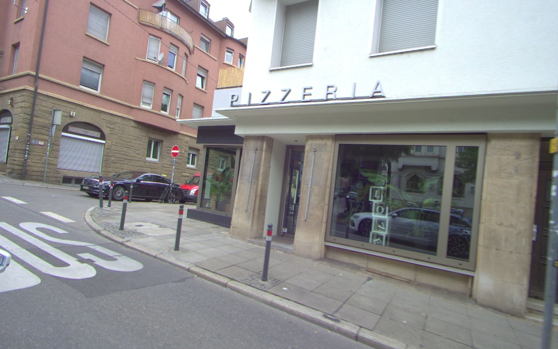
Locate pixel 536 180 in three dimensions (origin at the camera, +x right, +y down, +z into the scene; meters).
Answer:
(4.06, -0.03, 4.53)

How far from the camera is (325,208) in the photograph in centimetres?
620

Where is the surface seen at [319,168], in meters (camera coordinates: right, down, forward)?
(0.86, -0.29, 6.34)

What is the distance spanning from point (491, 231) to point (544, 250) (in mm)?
950

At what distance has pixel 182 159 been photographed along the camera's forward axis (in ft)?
79.5

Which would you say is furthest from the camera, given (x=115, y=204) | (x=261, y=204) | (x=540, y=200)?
(x=115, y=204)

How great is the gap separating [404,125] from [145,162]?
66.0ft

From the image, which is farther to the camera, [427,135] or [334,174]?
[334,174]

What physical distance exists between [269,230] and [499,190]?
499 cm

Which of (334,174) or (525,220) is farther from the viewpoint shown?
(334,174)

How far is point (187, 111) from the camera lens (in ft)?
79.7

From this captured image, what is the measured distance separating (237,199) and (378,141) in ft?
12.0

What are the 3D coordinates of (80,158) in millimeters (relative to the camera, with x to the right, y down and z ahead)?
(-12382, -1409, 17810)

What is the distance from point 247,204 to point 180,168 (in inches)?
730

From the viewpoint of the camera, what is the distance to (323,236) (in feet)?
20.4

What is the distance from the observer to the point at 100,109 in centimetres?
1824

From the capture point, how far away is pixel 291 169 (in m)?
8.35

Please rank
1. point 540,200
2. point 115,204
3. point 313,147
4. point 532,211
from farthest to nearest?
point 115,204
point 313,147
point 540,200
point 532,211

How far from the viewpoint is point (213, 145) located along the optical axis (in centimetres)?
918

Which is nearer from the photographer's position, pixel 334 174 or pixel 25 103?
pixel 334 174

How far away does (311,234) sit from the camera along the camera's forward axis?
6.20m

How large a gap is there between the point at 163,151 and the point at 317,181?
19.3 meters

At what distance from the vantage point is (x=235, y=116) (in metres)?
7.48
